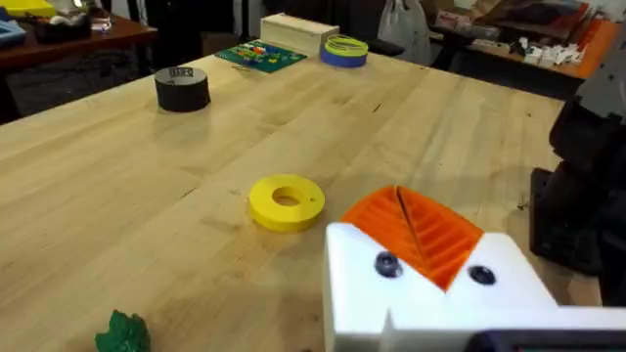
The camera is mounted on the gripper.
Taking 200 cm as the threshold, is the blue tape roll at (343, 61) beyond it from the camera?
Nope

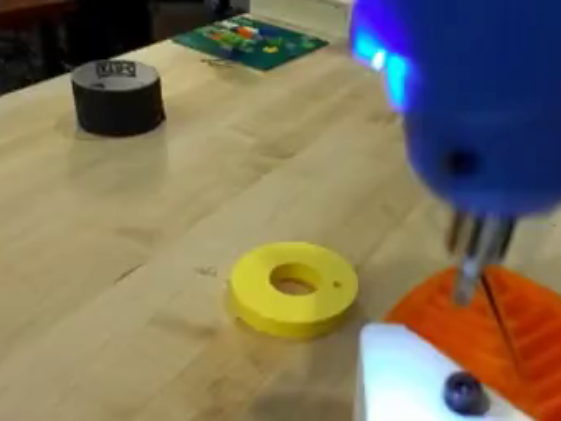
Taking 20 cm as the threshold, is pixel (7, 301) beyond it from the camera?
Yep

